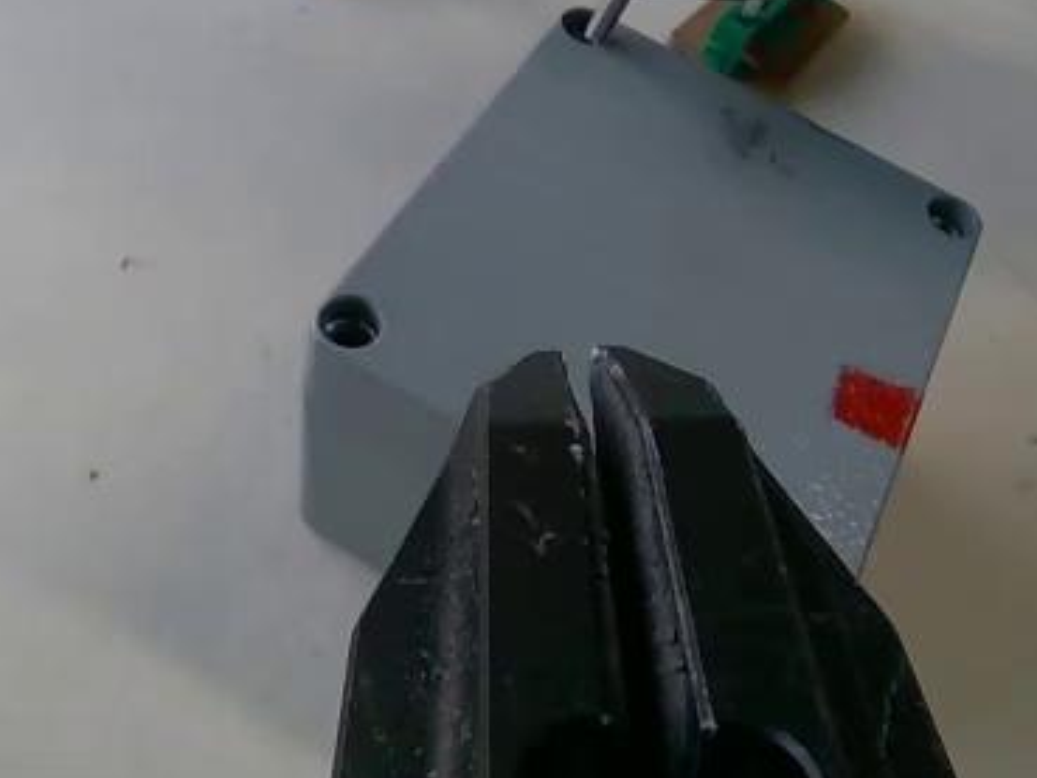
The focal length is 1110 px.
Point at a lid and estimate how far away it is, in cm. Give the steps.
Position in the image: (701, 259)
Edge pixels: (365, 250), (905, 443)
Span in the image = sqrt((905 - 365)^2 + (443 - 250)^2) = 573 px
Actual span: about 7.2 cm
Distance from the camera = focal length * actual span / span in the image = 1110 * 7.2 / 573 = 13.9 cm
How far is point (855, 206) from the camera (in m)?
0.160
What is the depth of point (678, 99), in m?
0.166
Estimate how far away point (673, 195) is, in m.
0.156
